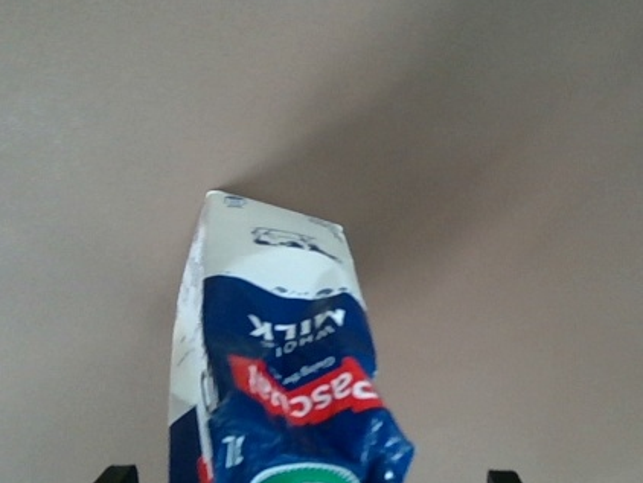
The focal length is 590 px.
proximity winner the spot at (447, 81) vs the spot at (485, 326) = spot at (447, 81)
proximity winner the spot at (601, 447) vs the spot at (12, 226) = spot at (12, 226)
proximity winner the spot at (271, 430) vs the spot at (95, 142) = spot at (271, 430)
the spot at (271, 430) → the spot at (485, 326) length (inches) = 9
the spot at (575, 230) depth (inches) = 14
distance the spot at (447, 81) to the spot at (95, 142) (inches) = 7
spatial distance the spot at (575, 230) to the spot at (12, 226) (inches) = 12
